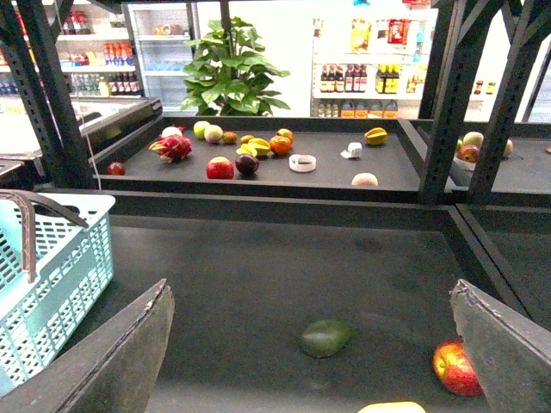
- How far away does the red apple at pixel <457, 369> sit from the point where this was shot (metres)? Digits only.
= 0.507
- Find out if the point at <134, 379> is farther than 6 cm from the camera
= yes
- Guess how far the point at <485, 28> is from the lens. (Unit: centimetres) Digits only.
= 68.9
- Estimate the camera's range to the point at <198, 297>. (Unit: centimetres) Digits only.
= 71.1
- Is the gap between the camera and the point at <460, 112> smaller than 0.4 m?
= no
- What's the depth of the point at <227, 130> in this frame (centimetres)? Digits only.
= 166.2
